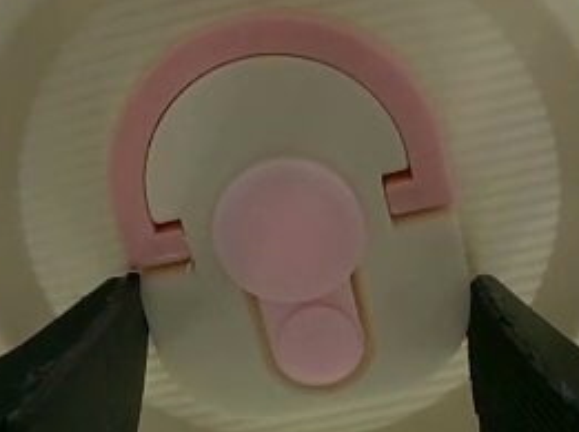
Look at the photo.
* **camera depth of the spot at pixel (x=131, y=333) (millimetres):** 136
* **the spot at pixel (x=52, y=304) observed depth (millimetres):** 151
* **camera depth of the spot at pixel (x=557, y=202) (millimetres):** 144
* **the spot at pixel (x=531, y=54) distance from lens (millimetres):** 134
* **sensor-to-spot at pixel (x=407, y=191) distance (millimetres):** 137
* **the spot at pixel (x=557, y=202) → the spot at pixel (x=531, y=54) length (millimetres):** 26
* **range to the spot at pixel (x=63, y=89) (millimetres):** 136
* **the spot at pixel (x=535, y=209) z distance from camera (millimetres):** 145
